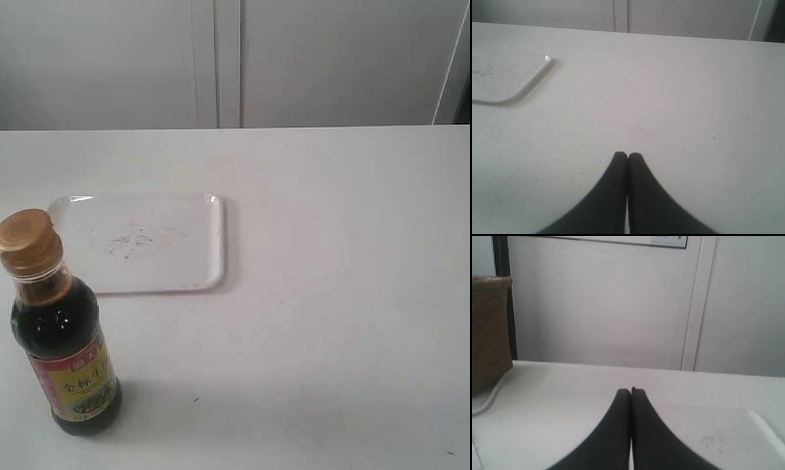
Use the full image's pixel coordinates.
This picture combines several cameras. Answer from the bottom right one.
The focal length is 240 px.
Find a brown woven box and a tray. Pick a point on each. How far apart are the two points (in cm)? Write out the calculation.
Brown woven box: pixel (489, 328), depth ≈ 53.6 cm
Tray: pixel (760, 424), depth ≈ 52.2 cm
Gap across the image ≈ 62.5 cm
Depth gap = 53.6 - 52.2 = 1.4 cm
Distance = sqrt(gap across the image^2 + depth gap^2) = sqrt(62.5^2 + 1.4^2) = 62.5 cm
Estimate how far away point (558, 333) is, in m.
1.066
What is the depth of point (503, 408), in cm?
52.3
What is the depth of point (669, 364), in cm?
110.4
